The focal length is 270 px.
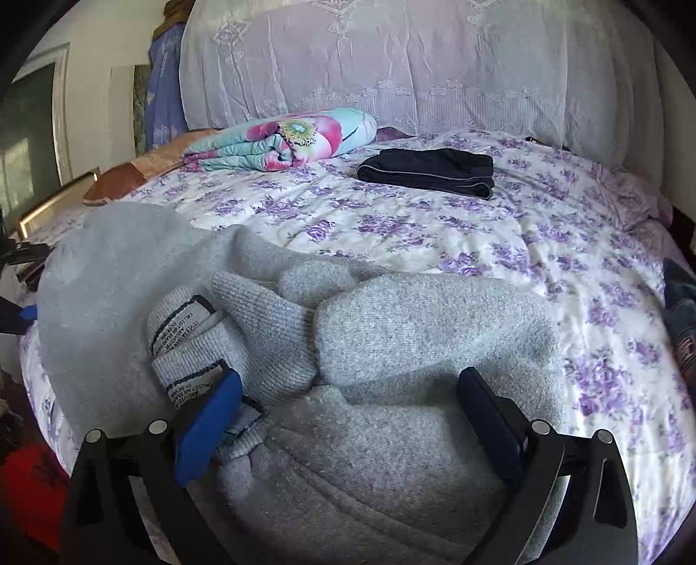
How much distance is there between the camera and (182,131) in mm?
993

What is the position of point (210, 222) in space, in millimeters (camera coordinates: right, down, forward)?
(-176, -94, 298)

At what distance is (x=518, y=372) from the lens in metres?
0.10

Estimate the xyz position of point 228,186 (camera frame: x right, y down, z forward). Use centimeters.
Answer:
(-22.8, -20.8, 44.0)

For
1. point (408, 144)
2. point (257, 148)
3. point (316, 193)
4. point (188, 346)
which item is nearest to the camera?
point (188, 346)

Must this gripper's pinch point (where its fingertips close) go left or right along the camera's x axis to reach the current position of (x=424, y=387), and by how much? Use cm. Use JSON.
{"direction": "right", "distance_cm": 2.9}

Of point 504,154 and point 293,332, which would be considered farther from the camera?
point 504,154

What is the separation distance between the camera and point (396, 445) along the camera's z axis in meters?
0.08

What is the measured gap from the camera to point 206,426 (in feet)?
0.24

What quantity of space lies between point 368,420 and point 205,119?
4.292 feet

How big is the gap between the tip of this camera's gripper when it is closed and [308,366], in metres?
0.03

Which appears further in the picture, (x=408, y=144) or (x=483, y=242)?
(x=408, y=144)

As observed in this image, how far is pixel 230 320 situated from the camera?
109 mm

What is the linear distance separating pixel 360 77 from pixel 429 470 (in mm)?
960

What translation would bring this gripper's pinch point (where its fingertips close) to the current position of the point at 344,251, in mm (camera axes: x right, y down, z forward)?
(-6, -81, 132)

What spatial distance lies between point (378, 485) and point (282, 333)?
0.07m

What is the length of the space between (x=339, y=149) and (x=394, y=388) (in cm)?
64.7

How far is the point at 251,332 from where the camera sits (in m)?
0.11

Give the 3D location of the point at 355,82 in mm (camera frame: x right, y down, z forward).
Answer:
(19, -700, 669)

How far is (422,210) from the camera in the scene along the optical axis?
341 mm

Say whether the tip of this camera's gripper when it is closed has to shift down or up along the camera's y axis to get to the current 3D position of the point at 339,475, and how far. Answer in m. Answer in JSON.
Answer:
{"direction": "down", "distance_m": 0.025}

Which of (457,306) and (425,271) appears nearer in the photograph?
(457,306)

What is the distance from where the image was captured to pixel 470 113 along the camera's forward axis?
58.7cm

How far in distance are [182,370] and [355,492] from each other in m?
0.09

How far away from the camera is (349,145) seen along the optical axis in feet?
2.08

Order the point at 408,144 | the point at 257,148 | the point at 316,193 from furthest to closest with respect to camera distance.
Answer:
1. the point at 408,144
2. the point at 257,148
3. the point at 316,193

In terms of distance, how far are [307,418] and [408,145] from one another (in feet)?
2.58
